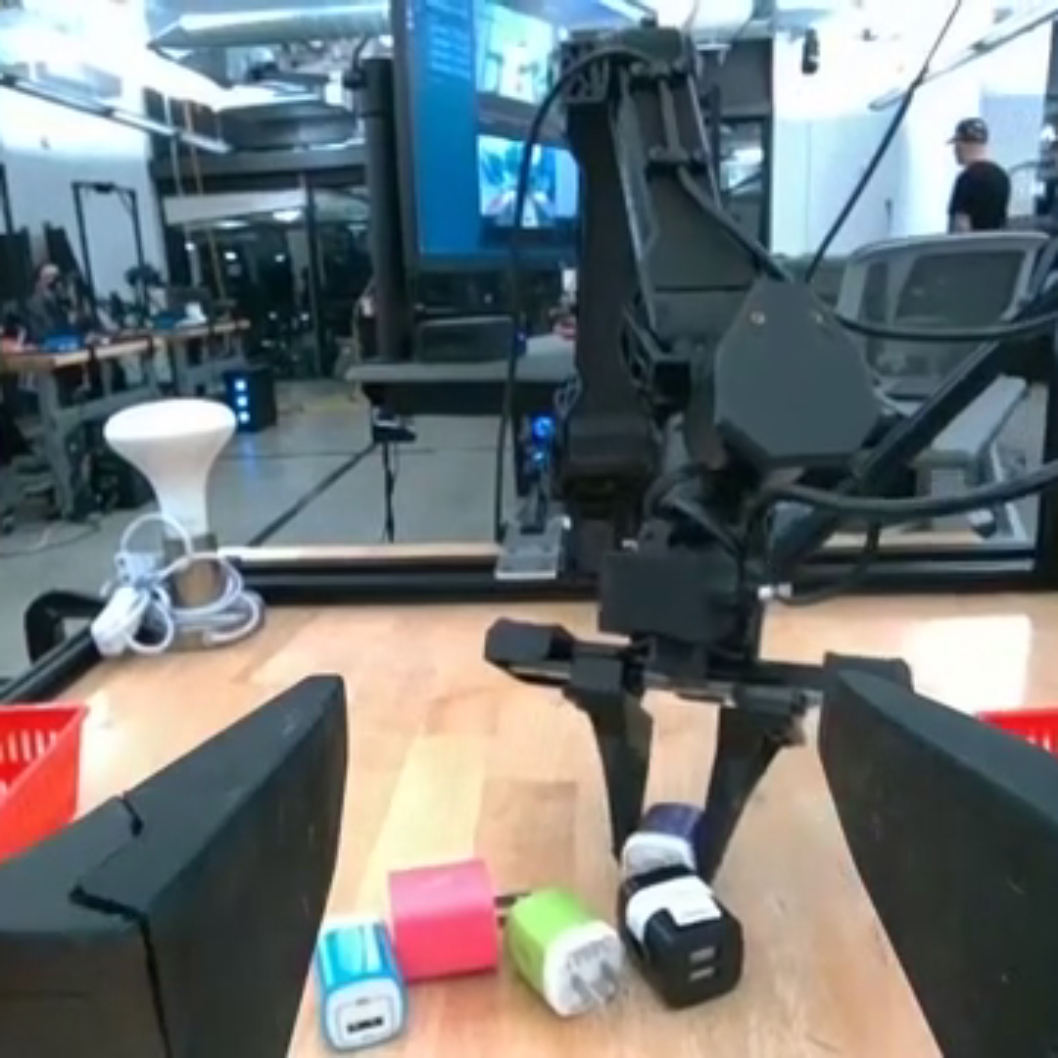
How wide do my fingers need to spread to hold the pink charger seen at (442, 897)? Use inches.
around 1.5 inches
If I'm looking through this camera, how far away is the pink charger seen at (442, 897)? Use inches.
around 14.5 inches
